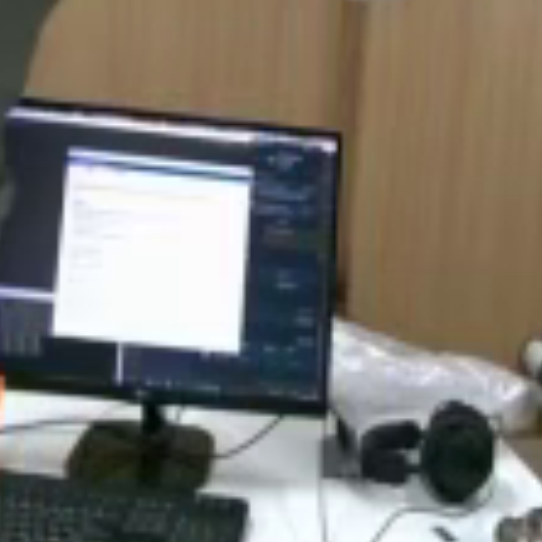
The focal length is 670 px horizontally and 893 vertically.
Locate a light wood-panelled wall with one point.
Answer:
(461,144)

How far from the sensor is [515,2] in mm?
2579

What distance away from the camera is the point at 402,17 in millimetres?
2523

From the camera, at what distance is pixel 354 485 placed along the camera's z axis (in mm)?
1048

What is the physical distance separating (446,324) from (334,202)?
1.759 metres

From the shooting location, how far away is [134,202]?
1027 millimetres

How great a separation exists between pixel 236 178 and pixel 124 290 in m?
0.207

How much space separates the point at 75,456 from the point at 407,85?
1876 mm

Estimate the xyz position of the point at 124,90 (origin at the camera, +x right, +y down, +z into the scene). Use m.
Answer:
(-0.571, -0.537, 2.651)

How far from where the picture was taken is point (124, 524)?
0.890 metres

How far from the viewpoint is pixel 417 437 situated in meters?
1.123

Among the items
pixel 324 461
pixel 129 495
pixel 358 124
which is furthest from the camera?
pixel 358 124

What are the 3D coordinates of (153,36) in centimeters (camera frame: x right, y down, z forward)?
(-46.1, -69.8, 263.7)

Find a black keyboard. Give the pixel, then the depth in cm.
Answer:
(46, 524), 87.8 cm

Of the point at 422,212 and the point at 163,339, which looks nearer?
the point at 163,339

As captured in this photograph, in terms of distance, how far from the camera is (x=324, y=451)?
112.6 centimetres

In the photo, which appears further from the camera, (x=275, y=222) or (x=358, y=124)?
(x=358, y=124)

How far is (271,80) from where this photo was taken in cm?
269.5

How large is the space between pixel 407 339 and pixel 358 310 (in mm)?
221
